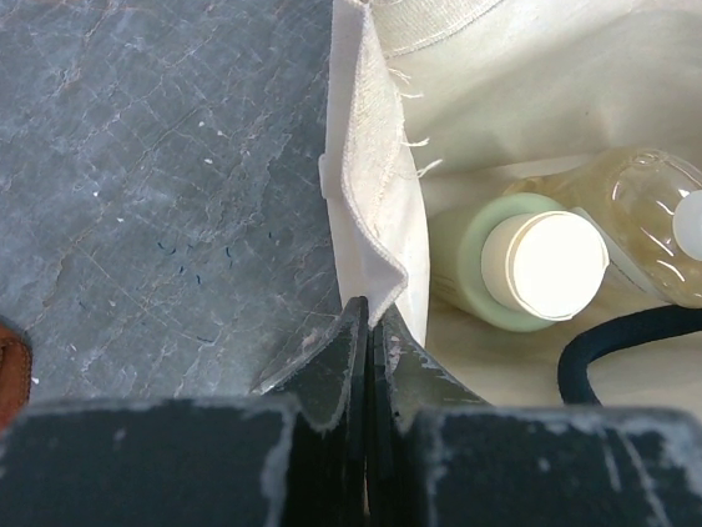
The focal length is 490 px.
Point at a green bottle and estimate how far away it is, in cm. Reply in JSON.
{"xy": [516, 260], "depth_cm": 20.3}
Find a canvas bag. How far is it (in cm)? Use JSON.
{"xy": [478, 78], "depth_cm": 22.0}
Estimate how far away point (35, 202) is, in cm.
32.9
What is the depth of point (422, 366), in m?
0.090
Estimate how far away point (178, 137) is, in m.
0.339
